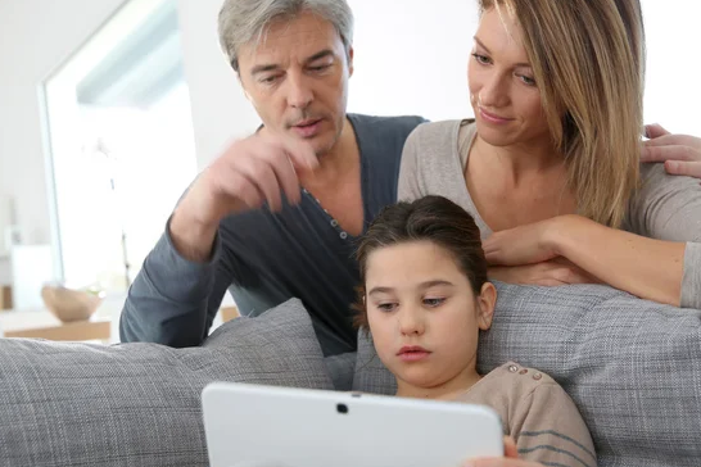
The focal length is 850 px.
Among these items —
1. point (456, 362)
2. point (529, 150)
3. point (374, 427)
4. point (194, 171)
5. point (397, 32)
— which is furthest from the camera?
point (194, 171)

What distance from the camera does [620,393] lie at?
3.68 feet

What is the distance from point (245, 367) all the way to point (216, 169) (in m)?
0.29

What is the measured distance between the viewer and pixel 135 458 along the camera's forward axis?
104cm

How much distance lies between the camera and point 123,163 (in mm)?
5751

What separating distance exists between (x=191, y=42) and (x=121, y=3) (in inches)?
42.8

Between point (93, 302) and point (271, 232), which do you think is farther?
point (93, 302)

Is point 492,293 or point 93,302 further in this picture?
point 93,302

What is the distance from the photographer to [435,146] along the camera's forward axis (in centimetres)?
157

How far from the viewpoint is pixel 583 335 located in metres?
1.19

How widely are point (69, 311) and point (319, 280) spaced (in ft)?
7.94

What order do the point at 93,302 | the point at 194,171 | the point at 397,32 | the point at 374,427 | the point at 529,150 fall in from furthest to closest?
the point at 194,171 → the point at 93,302 → the point at 397,32 → the point at 529,150 → the point at 374,427

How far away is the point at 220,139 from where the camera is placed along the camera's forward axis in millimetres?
4174

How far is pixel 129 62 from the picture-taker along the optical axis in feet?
19.4

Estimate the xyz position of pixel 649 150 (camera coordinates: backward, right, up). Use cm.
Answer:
(-142, 49, 14)

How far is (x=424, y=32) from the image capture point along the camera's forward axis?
9.64 ft

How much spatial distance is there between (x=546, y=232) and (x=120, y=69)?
5215mm

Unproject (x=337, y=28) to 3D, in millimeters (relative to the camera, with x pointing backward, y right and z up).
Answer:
(-1692, -27, 407)

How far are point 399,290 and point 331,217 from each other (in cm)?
46

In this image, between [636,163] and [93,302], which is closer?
[636,163]

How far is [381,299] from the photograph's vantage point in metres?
1.26

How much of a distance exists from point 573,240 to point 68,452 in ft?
2.53

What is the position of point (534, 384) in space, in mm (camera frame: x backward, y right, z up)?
(-1143, 247, -202)
